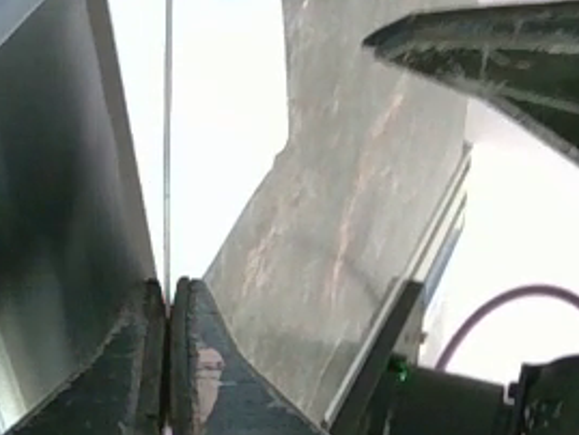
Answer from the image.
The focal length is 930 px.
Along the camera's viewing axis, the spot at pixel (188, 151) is 207 mm out.
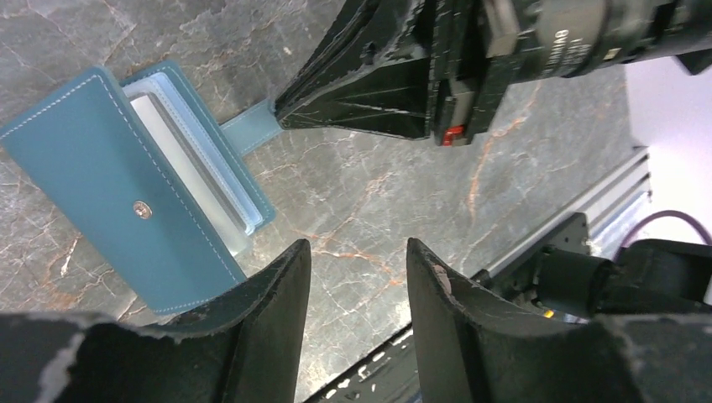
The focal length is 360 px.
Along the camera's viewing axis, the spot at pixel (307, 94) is 171 mm out.
